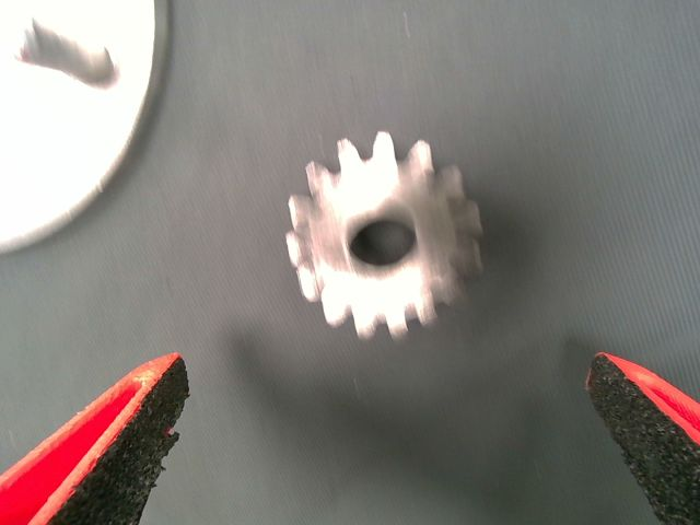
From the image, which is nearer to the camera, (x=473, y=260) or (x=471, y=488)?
(x=473, y=260)

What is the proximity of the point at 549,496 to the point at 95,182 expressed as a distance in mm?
163

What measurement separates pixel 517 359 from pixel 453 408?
0.024 m

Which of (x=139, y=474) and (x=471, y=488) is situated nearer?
(x=139, y=474)

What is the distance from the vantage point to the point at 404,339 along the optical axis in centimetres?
12.3

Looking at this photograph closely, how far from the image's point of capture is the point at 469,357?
0.122 metres

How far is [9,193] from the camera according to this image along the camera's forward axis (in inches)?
4.50

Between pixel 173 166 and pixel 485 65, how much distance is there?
8.6 centimetres

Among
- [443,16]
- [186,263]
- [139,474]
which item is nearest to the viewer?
[139,474]

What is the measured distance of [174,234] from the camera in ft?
0.396

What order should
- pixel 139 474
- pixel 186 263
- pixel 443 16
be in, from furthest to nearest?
pixel 186 263 → pixel 443 16 → pixel 139 474

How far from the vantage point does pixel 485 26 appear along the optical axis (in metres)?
0.100

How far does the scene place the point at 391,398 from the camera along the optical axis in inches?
5.06

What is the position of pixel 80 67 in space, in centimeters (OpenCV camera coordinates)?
(-6.2, -4.6, 9.4)

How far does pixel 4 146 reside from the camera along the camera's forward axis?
0.364 ft

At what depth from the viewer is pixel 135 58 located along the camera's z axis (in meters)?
0.102

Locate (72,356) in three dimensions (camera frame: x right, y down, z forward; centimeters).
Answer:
(-9.1, 2.8, 13.5)

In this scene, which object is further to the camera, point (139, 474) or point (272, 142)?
point (272, 142)

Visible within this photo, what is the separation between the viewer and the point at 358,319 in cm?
10.9

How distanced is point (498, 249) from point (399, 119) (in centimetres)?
4.3

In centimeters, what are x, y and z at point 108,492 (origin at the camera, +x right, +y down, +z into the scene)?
(-3.9, 3.6, 6.6)

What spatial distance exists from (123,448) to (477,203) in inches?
3.74

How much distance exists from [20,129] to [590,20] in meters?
0.146
